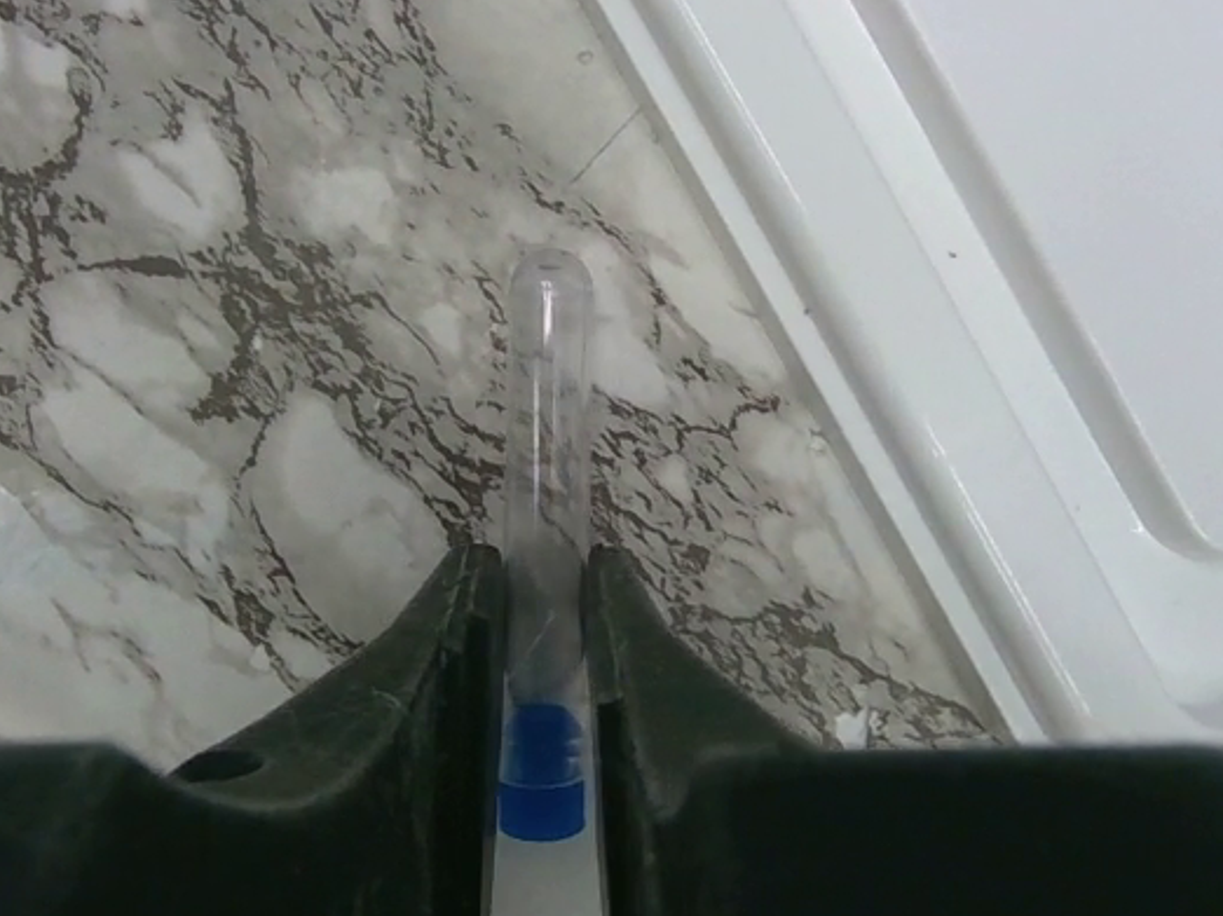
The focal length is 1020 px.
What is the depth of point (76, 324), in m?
0.149
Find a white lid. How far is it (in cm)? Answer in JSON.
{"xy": [1177, 338], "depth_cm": 14.5}
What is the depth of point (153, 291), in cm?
15.0
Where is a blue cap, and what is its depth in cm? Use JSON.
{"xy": [542, 795], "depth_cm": 14.9}
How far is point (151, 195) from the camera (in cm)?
14.9
